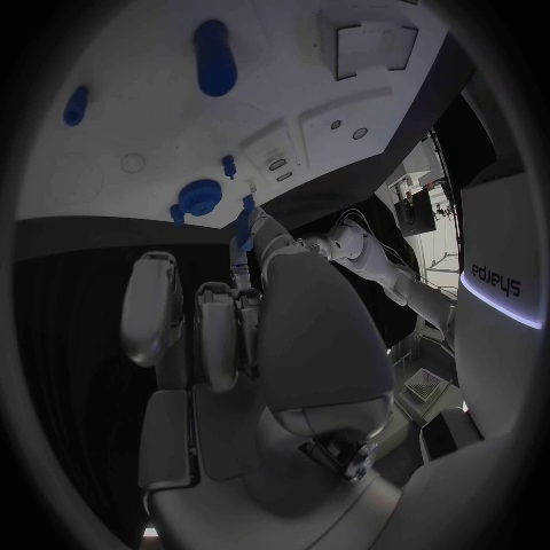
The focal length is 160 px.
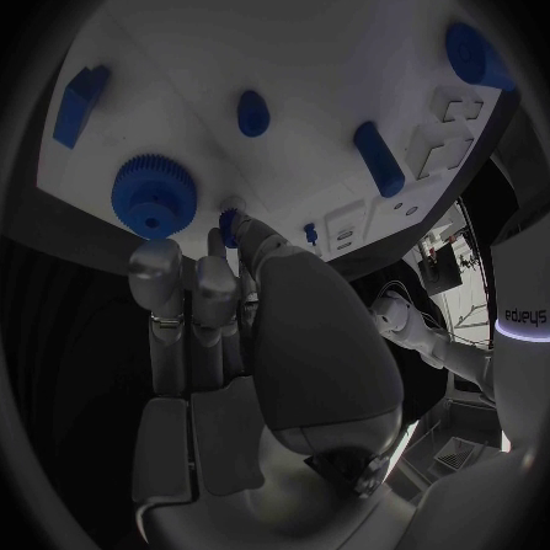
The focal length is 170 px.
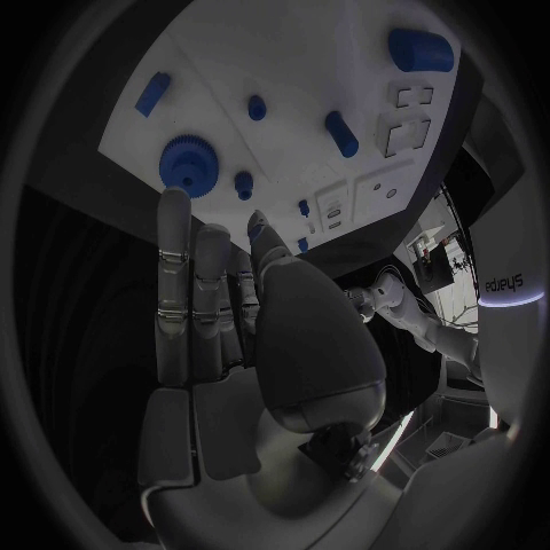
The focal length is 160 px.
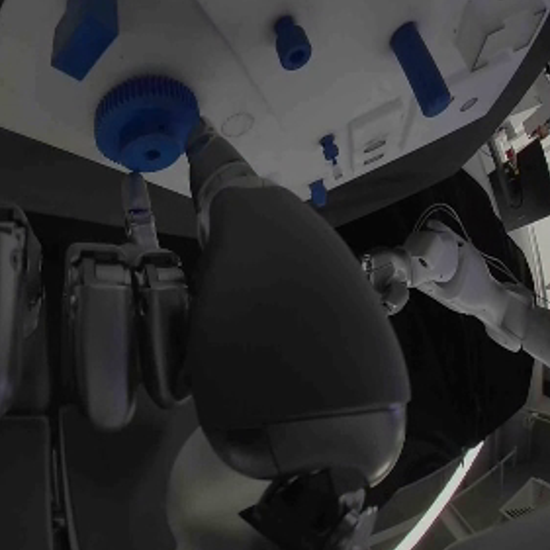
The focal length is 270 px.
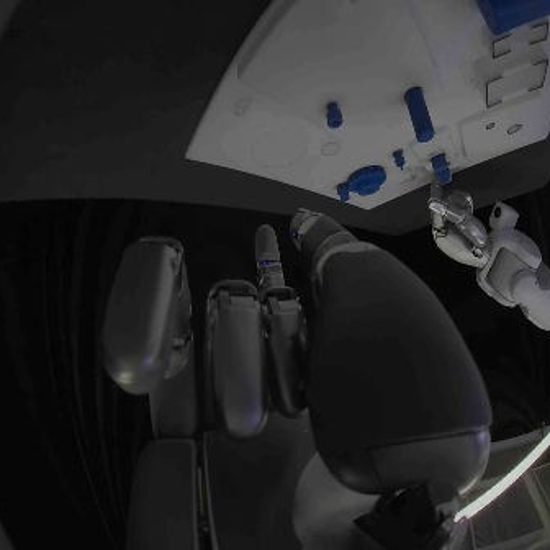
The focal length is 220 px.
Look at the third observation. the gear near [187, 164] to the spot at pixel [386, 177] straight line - 27 cm
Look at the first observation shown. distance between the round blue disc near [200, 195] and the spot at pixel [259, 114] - 11 cm
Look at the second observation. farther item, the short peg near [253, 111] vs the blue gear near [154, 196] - the blue gear
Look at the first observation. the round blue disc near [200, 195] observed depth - 18 cm
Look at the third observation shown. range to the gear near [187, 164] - 11 cm
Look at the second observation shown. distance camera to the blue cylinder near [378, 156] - 7 cm
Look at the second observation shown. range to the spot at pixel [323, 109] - 7 cm
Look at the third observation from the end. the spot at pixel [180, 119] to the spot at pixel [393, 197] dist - 35 cm
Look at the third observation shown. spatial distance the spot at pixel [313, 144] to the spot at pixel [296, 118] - 3 cm
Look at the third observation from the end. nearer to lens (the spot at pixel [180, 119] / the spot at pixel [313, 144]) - the spot at pixel [180, 119]
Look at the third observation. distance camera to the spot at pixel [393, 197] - 23 cm
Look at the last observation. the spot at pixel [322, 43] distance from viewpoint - 11 cm
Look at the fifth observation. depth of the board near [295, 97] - 15 cm
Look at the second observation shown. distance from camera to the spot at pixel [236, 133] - 7 cm
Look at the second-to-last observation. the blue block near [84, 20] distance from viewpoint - 4 cm
